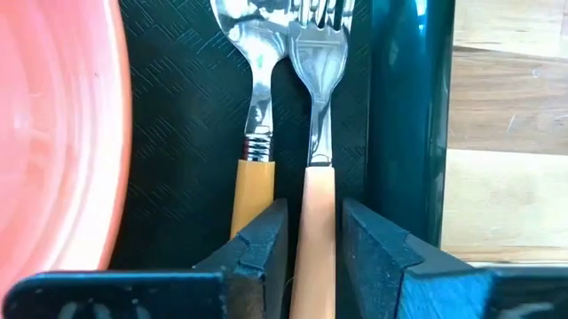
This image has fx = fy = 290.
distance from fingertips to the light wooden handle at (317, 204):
8 millimeters.
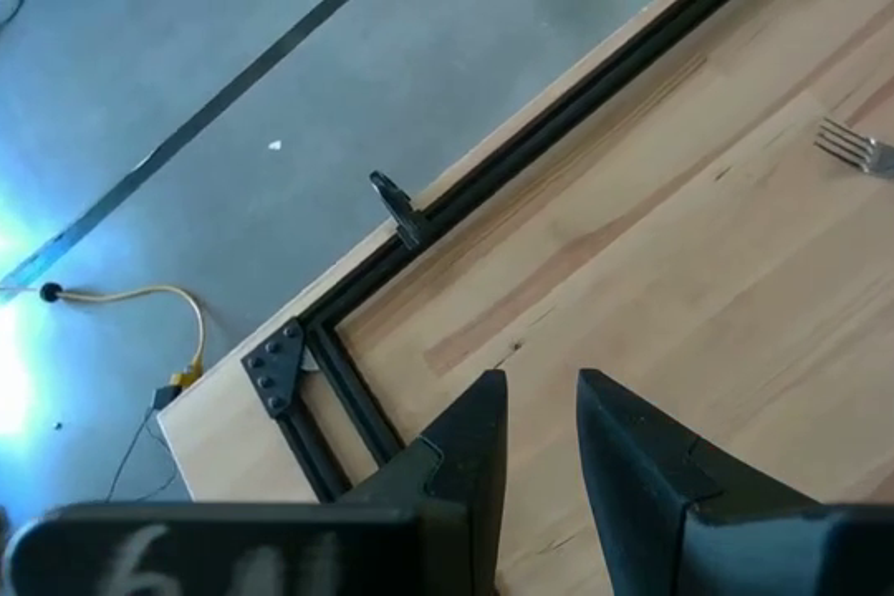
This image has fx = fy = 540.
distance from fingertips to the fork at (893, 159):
388 millimeters.
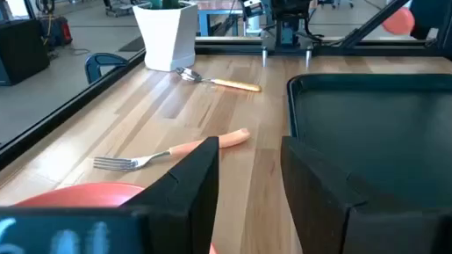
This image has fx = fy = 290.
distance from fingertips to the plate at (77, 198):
244 millimeters.
